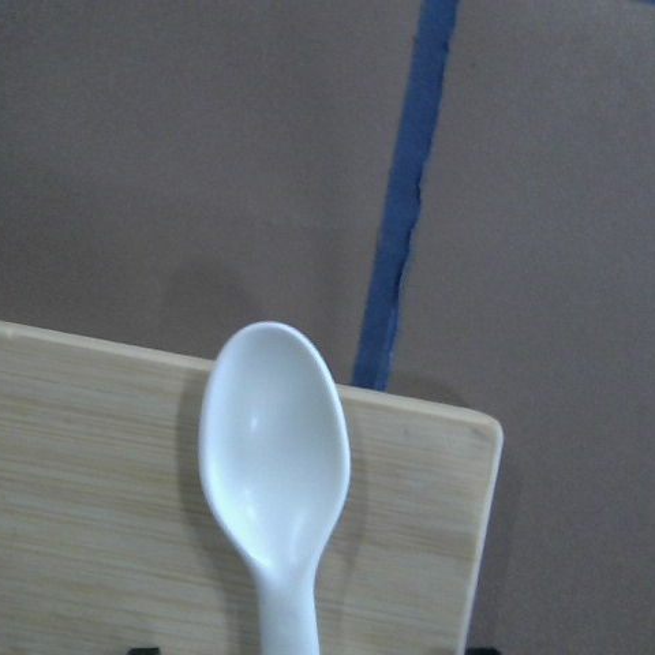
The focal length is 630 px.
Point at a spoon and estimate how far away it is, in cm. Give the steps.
Pixel: (274, 444)
Edge pixels: (204, 488), (347, 488)
Apparent size = 347 − 204 = 143 px
Actual size ≈ 3.2 cm
Depth = focal length × actual size ÷ apparent size = 630 × 3.2 ÷ 143 = 14.1 cm
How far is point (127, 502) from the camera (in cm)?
14.6
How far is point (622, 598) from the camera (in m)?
0.167
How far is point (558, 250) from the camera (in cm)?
17.0
